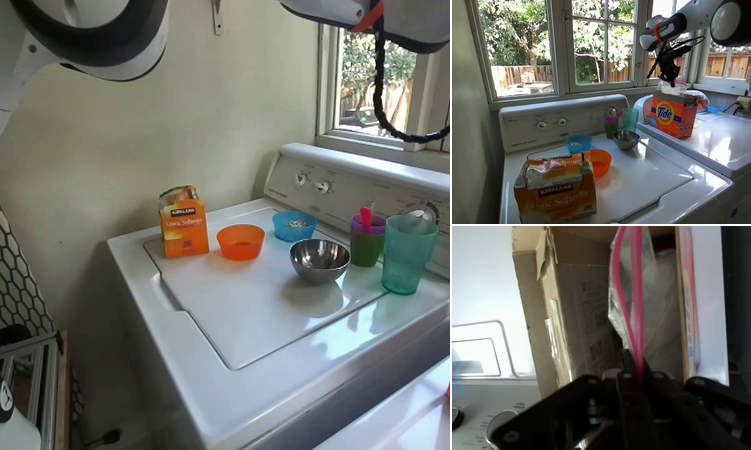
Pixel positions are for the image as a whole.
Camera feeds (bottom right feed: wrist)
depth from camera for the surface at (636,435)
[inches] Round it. 3 inches.
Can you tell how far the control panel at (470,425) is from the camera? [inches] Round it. 18 inches.
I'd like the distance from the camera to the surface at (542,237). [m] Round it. 0.23 meters.
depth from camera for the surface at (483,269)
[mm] 501 millimeters.
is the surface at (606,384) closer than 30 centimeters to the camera Yes.
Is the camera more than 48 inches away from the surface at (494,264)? No.
